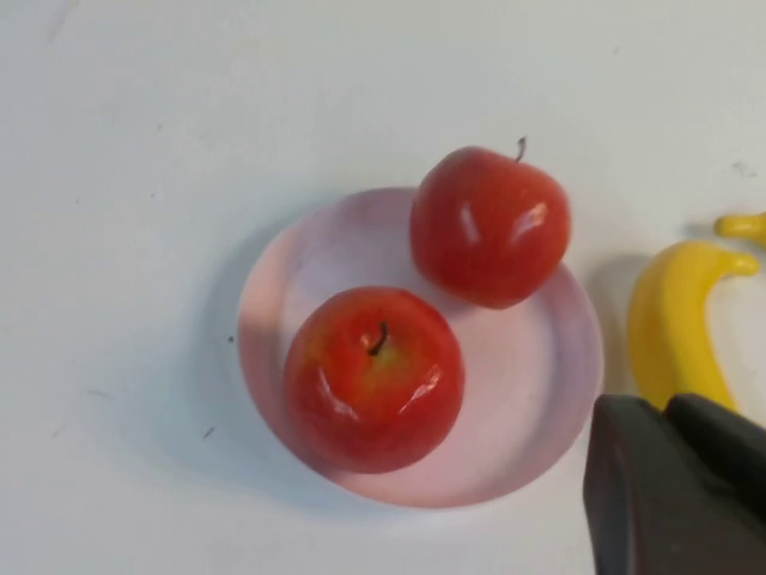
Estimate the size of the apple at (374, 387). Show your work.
Actual size ≈ 7.8 cm
Edges: (374, 286), (374, 472)
Size in pixels = 472 − 286 = 186 px
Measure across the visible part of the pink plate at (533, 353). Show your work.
Actual size ≈ 17.8 cm
Edges: (251, 274), (574, 438)
Size in pixels = √((574 − 251)² + (438 − 274)²) = 362 px
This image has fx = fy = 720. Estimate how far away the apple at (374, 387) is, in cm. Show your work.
Distance from the camera = focal length × actual size / size in pixels = 720 × 7.8 / 186 = 30.2 cm
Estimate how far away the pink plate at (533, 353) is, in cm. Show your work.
Distance from the camera = focal length × actual size / size in pixels = 720 × 17.8 / 362 = 35.4 cm
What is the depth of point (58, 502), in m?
0.319
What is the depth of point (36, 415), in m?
0.339
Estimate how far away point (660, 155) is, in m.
0.470
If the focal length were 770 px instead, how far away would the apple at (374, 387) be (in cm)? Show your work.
Distance from the camera = focal length × actual size / size in pixels = 770 × 7.8 / 186 = 32.3 cm
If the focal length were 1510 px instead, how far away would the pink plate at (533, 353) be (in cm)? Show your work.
Distance from the camera = focal length × actual size / size in pixels = 1510 × 17.8 / 362 = 74.2 cm
